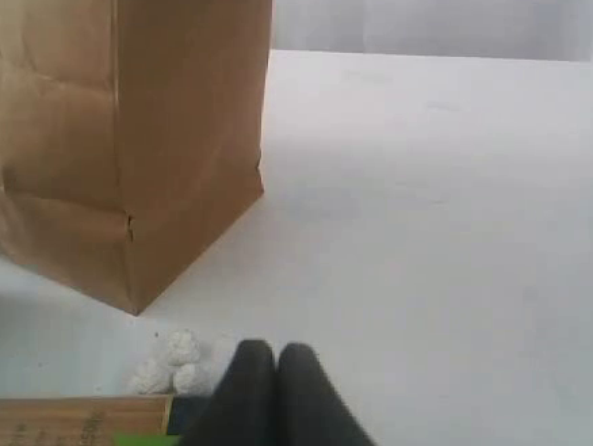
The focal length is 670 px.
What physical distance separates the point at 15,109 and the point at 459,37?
0.547 metres

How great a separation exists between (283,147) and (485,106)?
186mm

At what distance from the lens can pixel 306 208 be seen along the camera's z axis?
0.468 meters

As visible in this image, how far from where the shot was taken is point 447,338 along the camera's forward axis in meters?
0.360

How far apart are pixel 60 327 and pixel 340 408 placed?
315 mm

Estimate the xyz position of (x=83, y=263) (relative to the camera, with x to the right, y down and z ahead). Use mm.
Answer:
(-121, 23, 378)

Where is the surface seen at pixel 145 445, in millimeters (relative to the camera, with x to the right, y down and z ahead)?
(-63, 93, 280)

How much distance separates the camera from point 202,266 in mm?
415

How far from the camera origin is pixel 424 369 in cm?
34.2

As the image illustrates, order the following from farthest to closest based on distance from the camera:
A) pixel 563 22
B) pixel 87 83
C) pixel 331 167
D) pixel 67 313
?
pixel 563 22 → pixel 331 167 → pixel 67 313 → pixel 87 83

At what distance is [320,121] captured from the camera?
1.899ft

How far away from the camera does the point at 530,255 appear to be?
0.416 meters

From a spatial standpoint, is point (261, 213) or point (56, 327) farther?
point (261, 213)

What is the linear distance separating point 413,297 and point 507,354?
0.200 ft

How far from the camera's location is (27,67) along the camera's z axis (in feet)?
1.065

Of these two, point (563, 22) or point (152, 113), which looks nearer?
point (152, 113)

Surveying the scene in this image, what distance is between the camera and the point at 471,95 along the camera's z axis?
611 mm

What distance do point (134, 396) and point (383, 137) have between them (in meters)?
0.322

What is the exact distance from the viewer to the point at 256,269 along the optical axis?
16.22 inches

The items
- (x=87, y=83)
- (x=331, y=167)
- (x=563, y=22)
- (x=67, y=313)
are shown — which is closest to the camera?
(x=87, y=83)

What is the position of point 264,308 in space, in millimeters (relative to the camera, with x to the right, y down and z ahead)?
(-18, 49, 382)

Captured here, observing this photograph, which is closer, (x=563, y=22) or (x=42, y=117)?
(x=42, y=117)

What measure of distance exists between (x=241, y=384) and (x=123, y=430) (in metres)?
0.210
